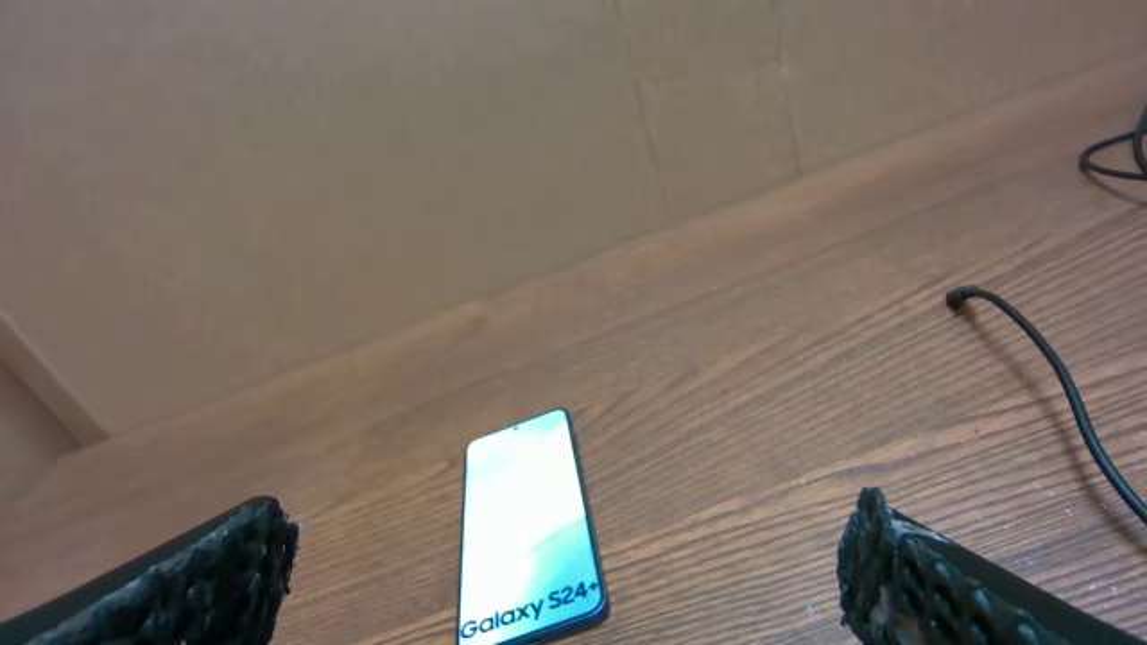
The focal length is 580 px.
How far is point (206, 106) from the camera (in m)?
0.52
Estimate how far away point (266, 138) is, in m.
0.54
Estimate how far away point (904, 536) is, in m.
0.08
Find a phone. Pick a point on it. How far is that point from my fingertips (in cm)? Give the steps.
Where the fingertips would meet: pixel (569, 529), depth ~ 9.5 cm
Phone: pixel (531, 588), depth ~ 28.5 cm
Forward = object depth - fingertip depth = 28.5 - 9.5 = 19.0 cm
Right of the fingertips ~ -2.0 cm
Down from the fingertips ~ 9.6 cm
Straight-line distance = sqrt(forward**2 + right**2 + down**2) = sqrt(19.0**2 + (-2.0)**2 + 9.6**2) = 21.4 cm
